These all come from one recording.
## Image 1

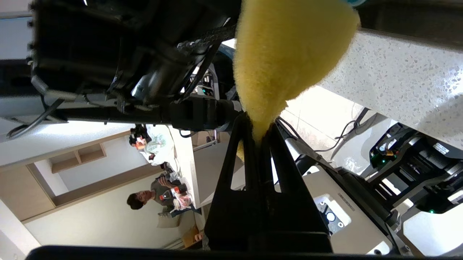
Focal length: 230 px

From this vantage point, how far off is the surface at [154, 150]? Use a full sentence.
The estimated depth of the surface at [154, 150] from the camera is 72.8 inches.
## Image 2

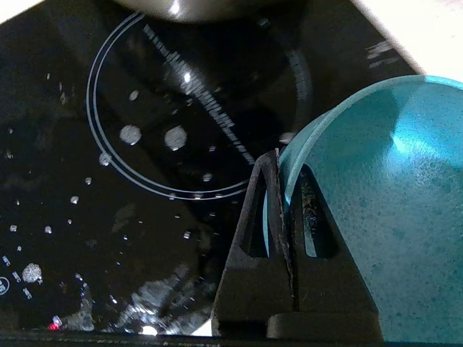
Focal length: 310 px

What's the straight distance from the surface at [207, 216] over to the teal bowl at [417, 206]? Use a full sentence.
The 3D distance between the surface at [207, 216] and the teal bowl at [417, 206] comes to 6.0 inches.
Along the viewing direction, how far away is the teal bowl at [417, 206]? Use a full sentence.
The photo places the teal bowl at [417, 206] at a depth of 6.4 inches.
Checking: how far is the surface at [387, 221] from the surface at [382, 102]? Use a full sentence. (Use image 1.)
Going straight from the surface at [387, 221] to the surface at [382, 102] covers 11.8 inches.
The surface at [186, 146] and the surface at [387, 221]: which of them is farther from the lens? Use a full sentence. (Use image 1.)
Ranking the surface at [186, 146] and the surface at [387, 221] by depth, the farther comes out as the surface at [186, 146].
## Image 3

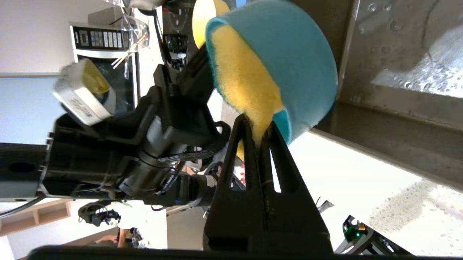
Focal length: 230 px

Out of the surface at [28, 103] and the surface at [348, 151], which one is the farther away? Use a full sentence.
Between the surface at [28, 103] and the surface at [348, 151], the one lying at greater depth is the surface at [28, 103].
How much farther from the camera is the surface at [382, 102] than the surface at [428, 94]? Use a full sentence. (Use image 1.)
The depth gap between the surface at [428, 94] and the farther surface at [382, 102] is 2.0 inches.
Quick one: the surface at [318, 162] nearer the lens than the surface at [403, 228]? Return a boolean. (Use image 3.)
False
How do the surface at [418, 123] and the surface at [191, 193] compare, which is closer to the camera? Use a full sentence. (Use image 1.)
Of the surface at [418, 123] and the surface at [191, 193], the lower depth value goes to the surface at [418, 123].
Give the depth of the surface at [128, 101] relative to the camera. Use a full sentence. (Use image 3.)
The camera depth at the surface at [128, 101] is 48.0 inches.
